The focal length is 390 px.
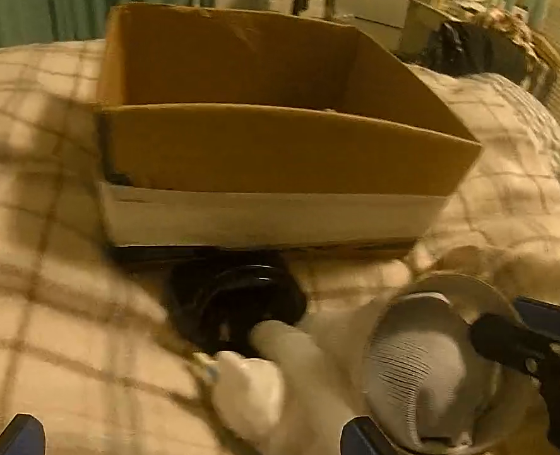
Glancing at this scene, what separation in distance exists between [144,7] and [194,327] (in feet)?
0.819

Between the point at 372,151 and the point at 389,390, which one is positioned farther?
the point at 372,151

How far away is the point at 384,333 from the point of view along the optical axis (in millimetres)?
162

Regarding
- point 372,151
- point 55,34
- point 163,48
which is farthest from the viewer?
point 55,34

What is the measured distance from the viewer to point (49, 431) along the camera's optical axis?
4.22 inches

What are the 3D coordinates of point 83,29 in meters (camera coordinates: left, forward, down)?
(1.042, 1.880, -1.239)

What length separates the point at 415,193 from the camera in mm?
231

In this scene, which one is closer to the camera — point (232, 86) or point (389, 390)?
point (389, 390)

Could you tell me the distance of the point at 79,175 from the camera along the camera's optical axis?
0.236 m

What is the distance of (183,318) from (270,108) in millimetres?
116

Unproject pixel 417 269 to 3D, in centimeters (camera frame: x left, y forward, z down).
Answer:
(-10.5, 28.1, 2.7)

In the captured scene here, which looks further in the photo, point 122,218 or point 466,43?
point 466,43

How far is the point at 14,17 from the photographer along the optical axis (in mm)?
1278

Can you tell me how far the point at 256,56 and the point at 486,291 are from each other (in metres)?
0.268

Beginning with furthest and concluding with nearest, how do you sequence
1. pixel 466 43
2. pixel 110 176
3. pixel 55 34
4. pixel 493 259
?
pixel 55 34 > pixel 466 43 > pixel 493 259 > pixel 110 176

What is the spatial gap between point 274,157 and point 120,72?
0.602 feet

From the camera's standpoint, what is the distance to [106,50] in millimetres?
188

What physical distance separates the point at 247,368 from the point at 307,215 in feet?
0.300

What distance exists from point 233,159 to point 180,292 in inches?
3.22

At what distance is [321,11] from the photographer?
1.694m

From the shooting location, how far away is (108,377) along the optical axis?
0.145 m

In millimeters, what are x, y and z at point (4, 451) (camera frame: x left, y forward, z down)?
(64, 63, 52)

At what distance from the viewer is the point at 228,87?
342 mm
